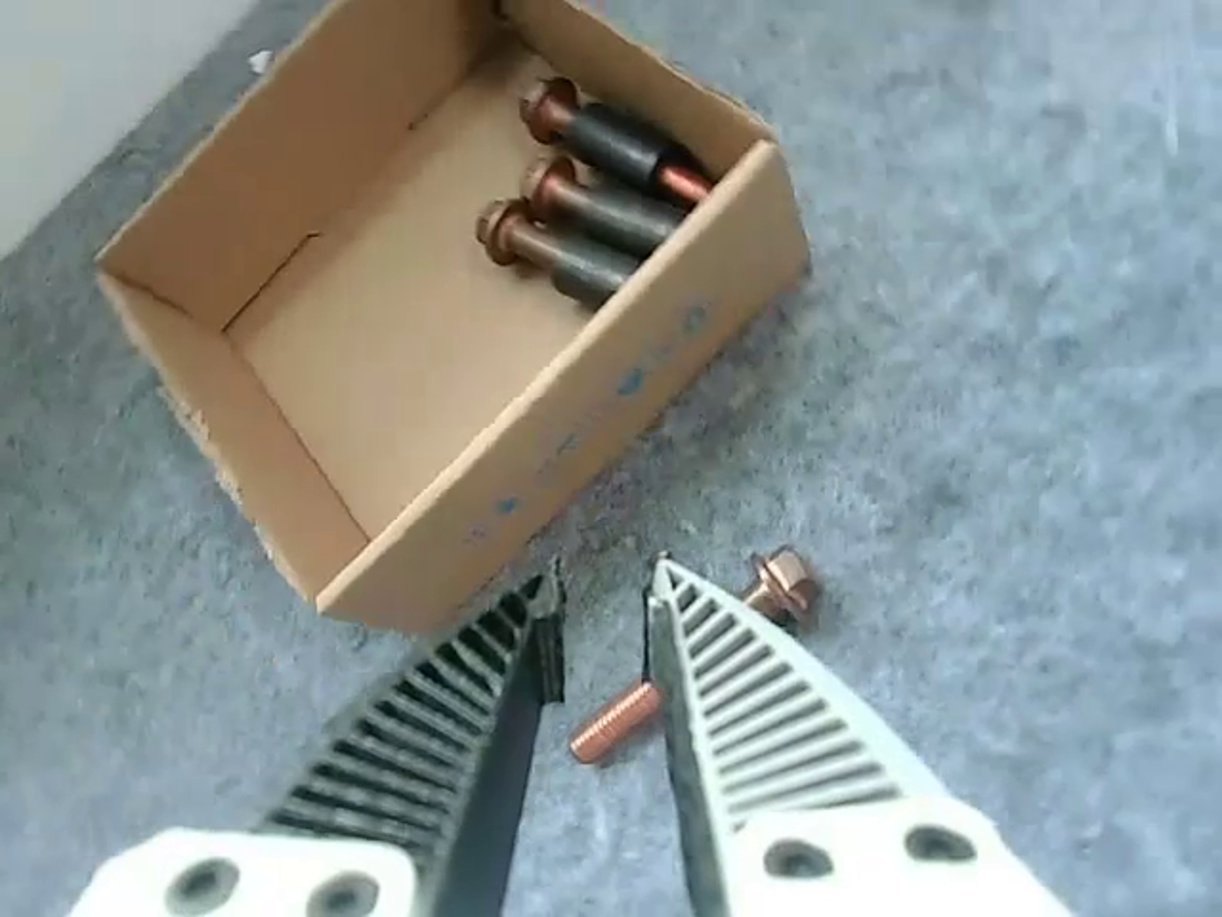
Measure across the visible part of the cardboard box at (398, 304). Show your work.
True size ≈ 15.6 cm
Edges: (222, 479), (652, 53)
Apparent size = √((652 - 222)² + (479 - 53)²) = 605 px
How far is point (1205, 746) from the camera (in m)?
0.176
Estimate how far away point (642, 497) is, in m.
0.238
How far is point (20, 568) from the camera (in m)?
0.322
